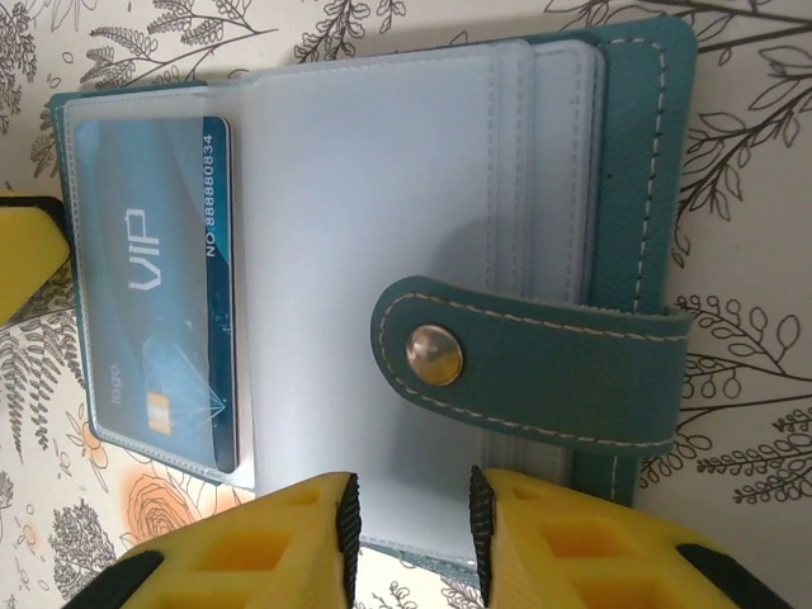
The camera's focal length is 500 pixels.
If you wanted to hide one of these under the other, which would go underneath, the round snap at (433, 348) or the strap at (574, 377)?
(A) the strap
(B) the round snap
B
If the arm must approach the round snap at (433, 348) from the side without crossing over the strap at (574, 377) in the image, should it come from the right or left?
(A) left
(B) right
A
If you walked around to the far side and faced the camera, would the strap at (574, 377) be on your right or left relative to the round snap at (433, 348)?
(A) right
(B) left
B
